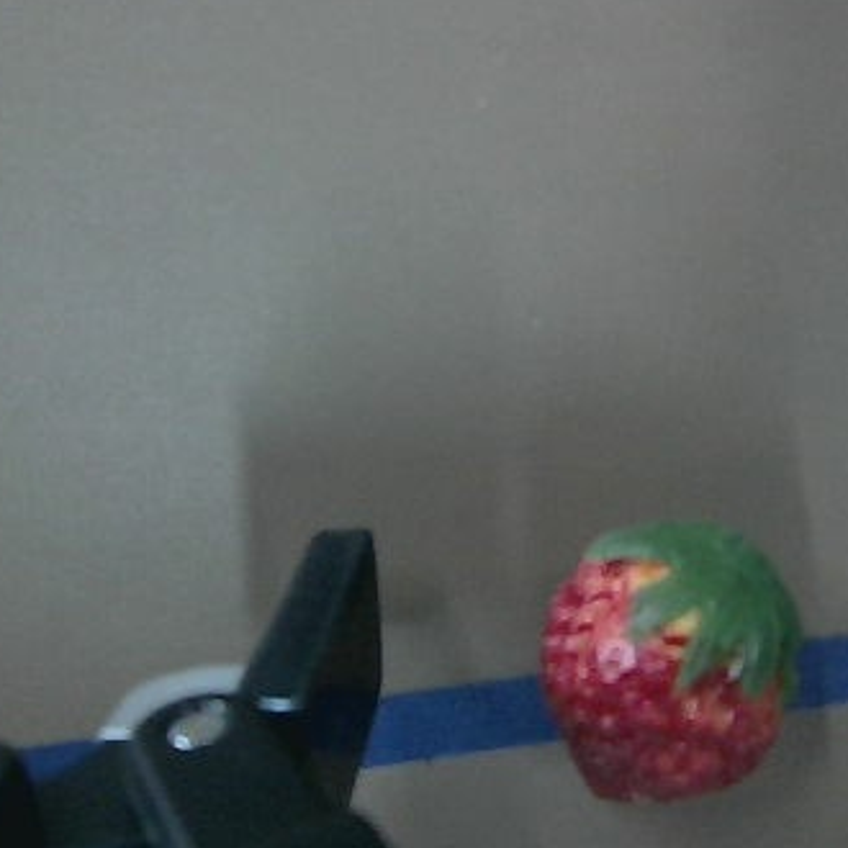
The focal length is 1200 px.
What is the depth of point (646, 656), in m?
0.136
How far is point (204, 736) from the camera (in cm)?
10.2
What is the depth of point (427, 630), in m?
0.159
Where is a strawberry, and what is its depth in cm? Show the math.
Pixel: (671, 633)
Opposite edges: (671, 525), (671, 797)
Span in pixels = 797 - 525 = 272 px
Actual span ≈ 3.2 cm
Distance from the camera = focal length × actual span / span in pixels = 1200 × 3.2 / 272 = 14.1 cm
